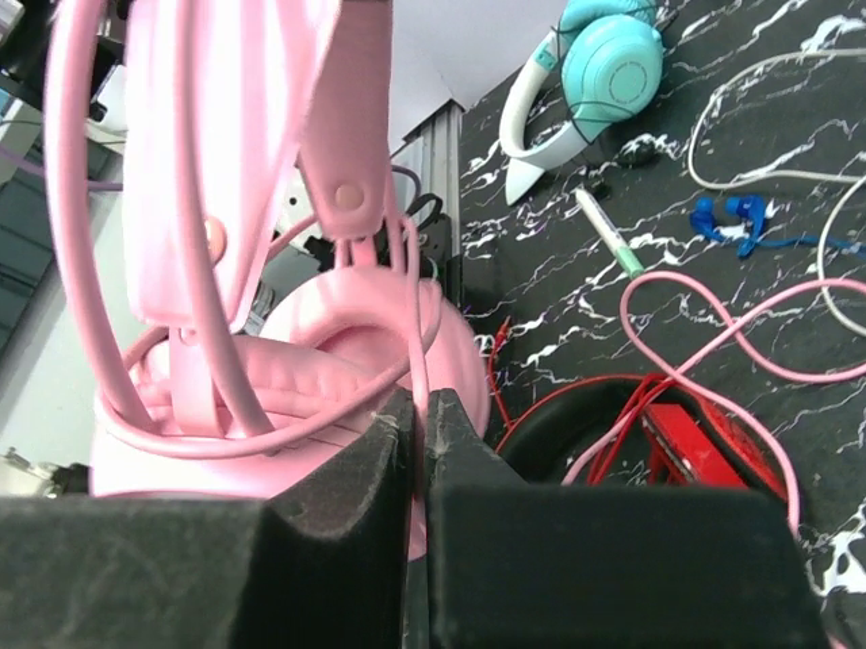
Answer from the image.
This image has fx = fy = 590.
### If a sideways scanning beam hits the pink headphones at [234, 57] after the teal headphones at [605, 41], is it travelling toward the right or left?
Left.

### If the column index for the pink headphones at [234, 57] were accidentally copied from the teal headphones at [605, 41], would it be too large or too small, with columns numbered left to right?
Too large.

